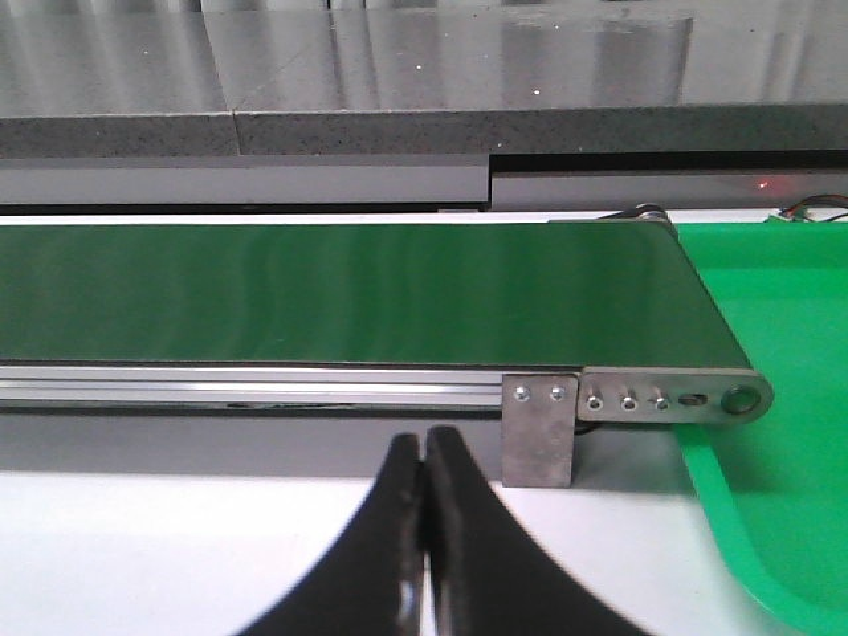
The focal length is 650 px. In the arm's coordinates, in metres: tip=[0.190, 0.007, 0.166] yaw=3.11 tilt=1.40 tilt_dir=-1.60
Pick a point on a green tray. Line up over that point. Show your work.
Green tray: at (770, 477)
Going straight down, the gripper lands: below the image
Gap right in the image ≈ 0.161 m
Gap up in the image ≈ 0.148 m
Image right, in the arm's axes = (cos(yaw), sin(yaw)) = (cos(3.11), sin(3.11)) = (-1.000, 0.032)
Image up, in the arm's axes = (-sin(yaw), cos(yaw)) = (-0.032, -1.000)
Move = gap right · image right + gap up · image up = 0.161 · (-1.000, 0.032) + 0.148 · (-0.032, -1.000) = (-0.166, -0.143) m
Target = tip + move = (0.190, 0.007) + (-0.166, -0.143) = (0.024, -0.136) m
Distance to move = √((-0.166)² + (-0.143)²) = 0.219 m
Lined up before moving (within 0.02 m)? 0.219 ≥ 0.02, so no
